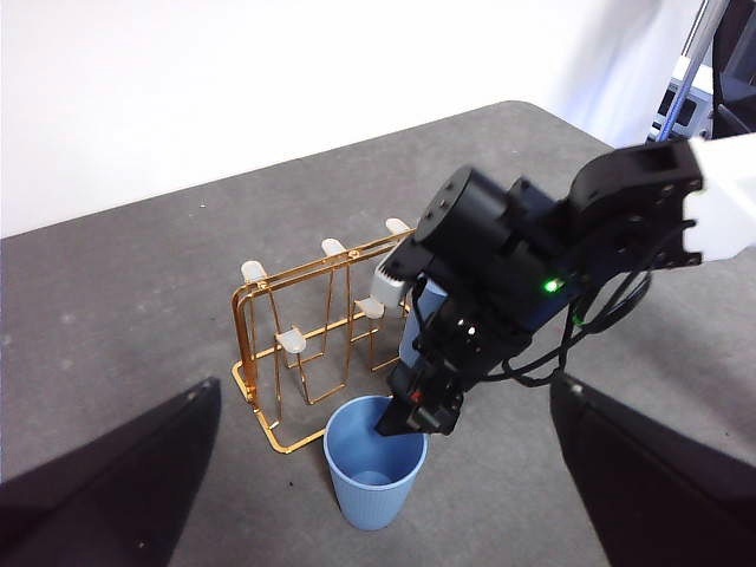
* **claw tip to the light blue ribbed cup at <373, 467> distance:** 39 centimetres
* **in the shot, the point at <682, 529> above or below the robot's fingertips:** below
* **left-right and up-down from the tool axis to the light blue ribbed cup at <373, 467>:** left 1 centimetre, then down 26 centimetres
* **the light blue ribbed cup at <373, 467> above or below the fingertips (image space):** below
